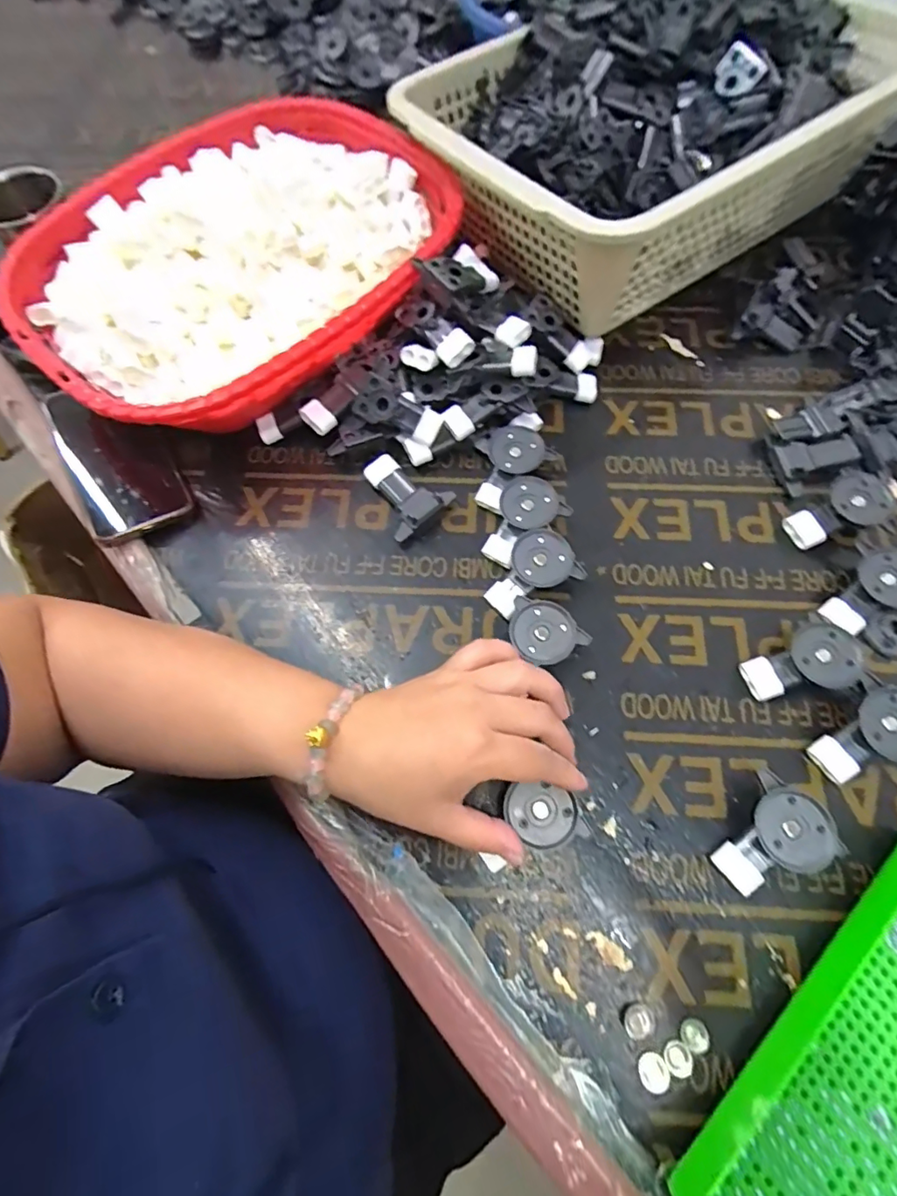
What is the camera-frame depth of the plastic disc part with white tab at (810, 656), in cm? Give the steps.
Edges: (738, 668), (864, 651)
Physical span across the line of sight ≈ 8.6 cm
Span in pixels = √((864 - 738)² + (668 - 651)²) = 127 px
Focal length ≈ 530 px
Distance from the camera = focal length · physical span / span in pixels = 530 · 8.6 / 127 = 35.9 cm
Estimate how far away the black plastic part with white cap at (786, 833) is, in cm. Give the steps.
Edges: (804, 793), (743, 896)
Physical span across the line of sight ≈ 7.2 cm
Span in pixels = √((804 - 743)² + (896 - 793)²) = 120 px
Distance from the camera = focal length · physical span / span in pixels = 530 · 7.2 / 120 = 31.8 cm
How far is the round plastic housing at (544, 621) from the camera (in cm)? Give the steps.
Edges: (498, 581), (566, 659)
Physical span across the line of sight ≈ 7.3 cm
Span in pixels = √((566 - 498)² + (659 - 581)²) = 103 px
Distance from the camera = focal length · physical span / span in pixels = 530 · 7.3 / 103 = 37.6 cm
